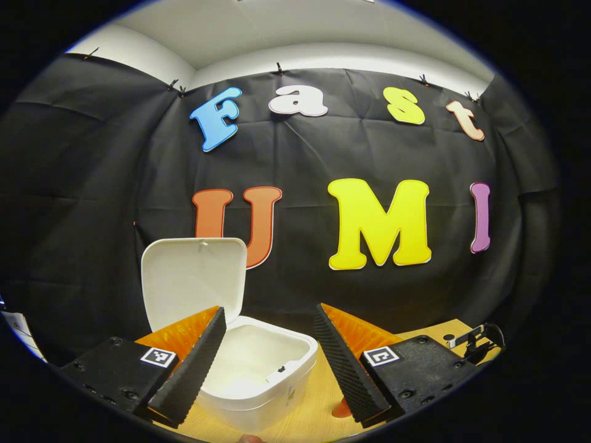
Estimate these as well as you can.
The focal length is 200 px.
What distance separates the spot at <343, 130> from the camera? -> 63.0 cm
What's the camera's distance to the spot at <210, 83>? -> 74.0 cm
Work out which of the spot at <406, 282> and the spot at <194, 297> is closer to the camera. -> the spot at <194, 297>
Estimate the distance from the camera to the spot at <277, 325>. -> 54.6 cm
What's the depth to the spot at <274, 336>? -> 32.2 cm
